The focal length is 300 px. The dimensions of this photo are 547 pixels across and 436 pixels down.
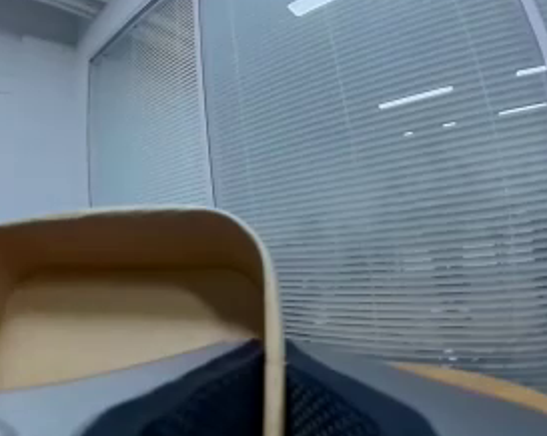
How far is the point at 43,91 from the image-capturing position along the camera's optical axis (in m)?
1.658

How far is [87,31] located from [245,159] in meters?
1.894

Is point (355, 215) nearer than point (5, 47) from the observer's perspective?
Yes

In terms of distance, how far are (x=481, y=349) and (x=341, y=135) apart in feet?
2.267

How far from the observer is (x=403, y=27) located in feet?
2.317

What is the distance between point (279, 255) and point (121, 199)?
1017mm

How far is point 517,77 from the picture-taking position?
1.853 feet

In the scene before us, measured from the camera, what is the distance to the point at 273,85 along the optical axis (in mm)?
956

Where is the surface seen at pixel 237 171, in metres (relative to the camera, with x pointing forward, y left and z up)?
(1.060, 0.128, 0.167)

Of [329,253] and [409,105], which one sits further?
[329,253]

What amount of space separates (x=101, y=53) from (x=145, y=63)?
63.1cm

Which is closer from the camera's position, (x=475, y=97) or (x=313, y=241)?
(x=475, y=97)

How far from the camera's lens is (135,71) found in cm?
142.4

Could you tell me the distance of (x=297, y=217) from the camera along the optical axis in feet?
3.071

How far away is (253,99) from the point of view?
1.005 metres

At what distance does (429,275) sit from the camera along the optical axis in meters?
0.728

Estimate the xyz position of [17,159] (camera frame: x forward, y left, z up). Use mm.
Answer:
(1515, 1581, 334)
